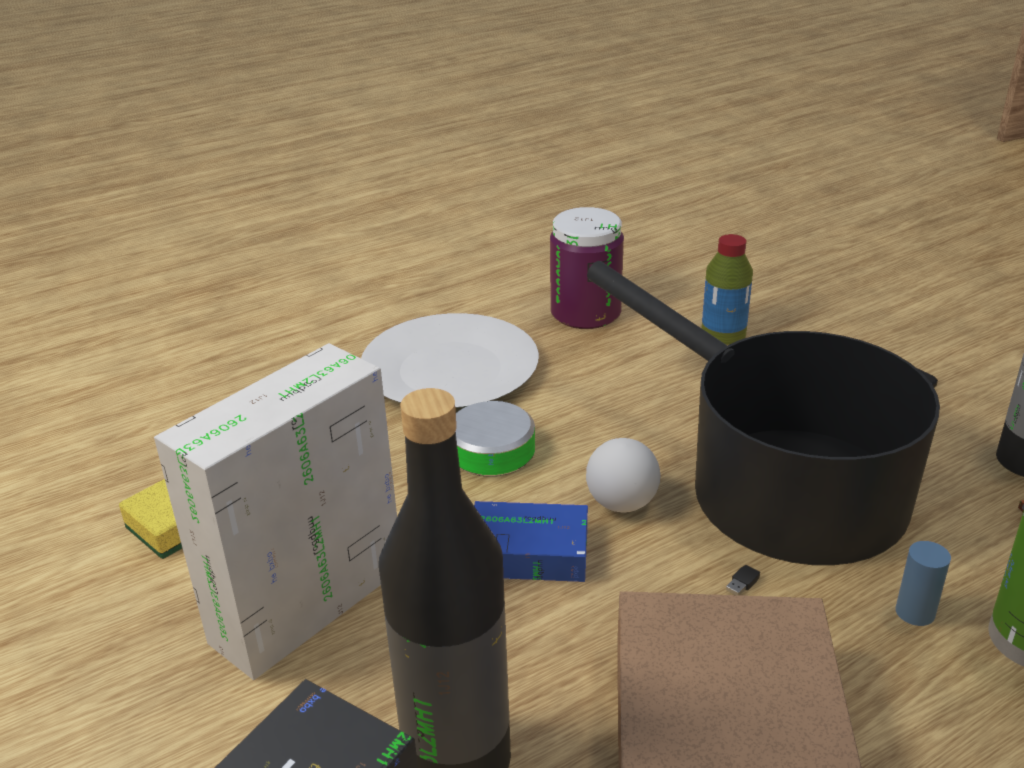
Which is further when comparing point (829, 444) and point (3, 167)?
point (3, 167)

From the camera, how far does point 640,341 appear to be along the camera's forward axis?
121.7 centimetres

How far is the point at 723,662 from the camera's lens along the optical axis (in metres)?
0.743

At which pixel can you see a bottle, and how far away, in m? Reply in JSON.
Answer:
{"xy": [445, 603], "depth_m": 0.619}

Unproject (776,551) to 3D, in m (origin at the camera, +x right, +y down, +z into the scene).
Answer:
(0.225, 0.143, 0.907)

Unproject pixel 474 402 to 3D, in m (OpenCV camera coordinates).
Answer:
(-0.038, 0.019, 1.090)

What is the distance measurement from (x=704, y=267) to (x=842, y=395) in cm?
38.7

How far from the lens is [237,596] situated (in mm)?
767

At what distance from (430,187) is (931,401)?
0.901m

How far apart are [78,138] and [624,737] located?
1542mm

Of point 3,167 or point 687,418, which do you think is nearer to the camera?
point 687,418

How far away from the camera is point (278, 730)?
0.511 m

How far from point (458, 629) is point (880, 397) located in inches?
21.11

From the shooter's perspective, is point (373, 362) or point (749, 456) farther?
point (373, 362)

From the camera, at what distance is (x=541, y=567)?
2.914 ft

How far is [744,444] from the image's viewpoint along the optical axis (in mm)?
871

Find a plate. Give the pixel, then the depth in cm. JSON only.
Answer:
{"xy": [453, 357], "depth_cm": 119.1}

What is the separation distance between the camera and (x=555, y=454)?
104.3cm

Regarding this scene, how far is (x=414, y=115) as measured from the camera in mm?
1881
